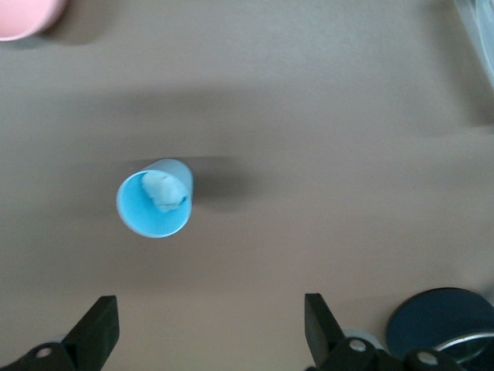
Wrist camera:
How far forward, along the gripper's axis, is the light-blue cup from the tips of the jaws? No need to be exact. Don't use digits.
eight inches
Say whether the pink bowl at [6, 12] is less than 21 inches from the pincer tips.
yep
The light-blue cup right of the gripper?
nope
